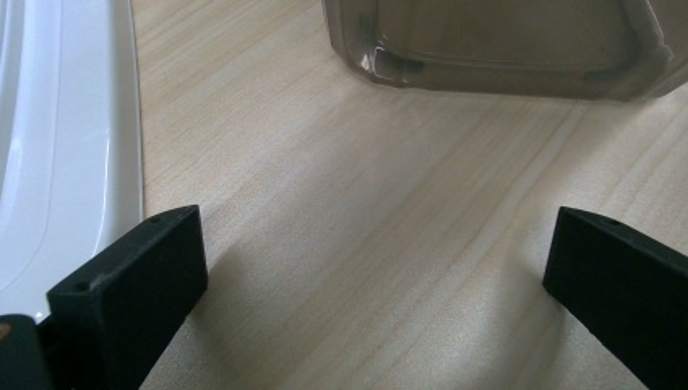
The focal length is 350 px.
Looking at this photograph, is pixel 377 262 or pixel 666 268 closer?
pixel 666 268

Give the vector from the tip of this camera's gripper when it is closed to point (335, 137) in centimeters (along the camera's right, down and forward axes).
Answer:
(-1.3, -2.6, 0.5)

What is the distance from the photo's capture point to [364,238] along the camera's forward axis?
103 millimetres

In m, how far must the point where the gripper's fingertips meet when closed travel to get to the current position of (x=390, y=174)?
0.014

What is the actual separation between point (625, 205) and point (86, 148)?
0.567 feet

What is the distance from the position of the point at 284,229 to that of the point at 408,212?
0.037 metres

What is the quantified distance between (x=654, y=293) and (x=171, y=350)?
4.15 inches

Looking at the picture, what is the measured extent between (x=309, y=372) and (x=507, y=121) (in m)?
0.102

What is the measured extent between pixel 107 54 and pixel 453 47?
0.430ft

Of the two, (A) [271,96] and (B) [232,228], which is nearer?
(B) [232,228]

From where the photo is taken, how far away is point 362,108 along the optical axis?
123 mm

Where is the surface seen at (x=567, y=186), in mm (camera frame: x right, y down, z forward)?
(71, -3, 111)

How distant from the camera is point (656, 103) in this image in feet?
0.411

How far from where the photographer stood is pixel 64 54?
131 mm

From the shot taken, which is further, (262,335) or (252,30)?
(252,30)

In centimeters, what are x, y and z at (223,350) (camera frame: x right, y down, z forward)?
(-3.1, 4.0, 9.0)

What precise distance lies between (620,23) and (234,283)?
16.6 centimetres

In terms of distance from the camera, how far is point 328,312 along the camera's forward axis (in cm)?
9.4

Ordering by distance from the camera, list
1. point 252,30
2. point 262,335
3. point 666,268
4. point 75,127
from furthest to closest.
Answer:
point 252,30 > point 75,127 > point 262,335 > point 666,268

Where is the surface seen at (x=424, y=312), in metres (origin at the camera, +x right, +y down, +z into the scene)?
(0.022, 0.032, 0.094)

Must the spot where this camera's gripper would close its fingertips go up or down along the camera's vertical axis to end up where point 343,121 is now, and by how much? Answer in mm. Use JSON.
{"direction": "up", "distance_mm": 32}

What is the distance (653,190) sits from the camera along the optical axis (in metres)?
0.110

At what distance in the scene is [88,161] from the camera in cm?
11.2

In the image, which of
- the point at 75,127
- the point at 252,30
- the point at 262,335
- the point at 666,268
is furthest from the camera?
the point at 252,30

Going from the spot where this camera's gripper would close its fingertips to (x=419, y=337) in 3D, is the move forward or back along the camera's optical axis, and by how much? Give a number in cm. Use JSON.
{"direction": "back", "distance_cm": 2.1}

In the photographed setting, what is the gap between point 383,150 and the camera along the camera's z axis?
0.381ft

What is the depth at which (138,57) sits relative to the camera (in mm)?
133
